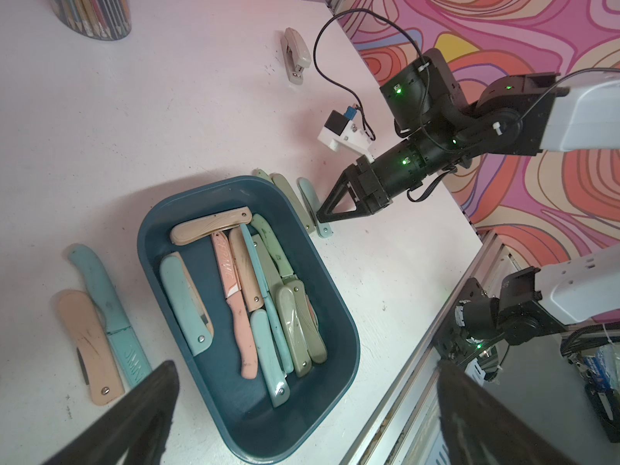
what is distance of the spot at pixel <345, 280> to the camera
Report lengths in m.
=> 0.387 metres.
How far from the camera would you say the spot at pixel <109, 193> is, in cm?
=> 27.5 centimetres.
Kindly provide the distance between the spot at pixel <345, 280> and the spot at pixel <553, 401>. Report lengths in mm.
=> 512 millimetres.
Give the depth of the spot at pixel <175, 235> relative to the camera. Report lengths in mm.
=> 272 millimetres.
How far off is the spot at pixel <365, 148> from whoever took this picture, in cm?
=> 36.8 centimetres.
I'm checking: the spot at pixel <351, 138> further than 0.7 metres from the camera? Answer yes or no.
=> No.
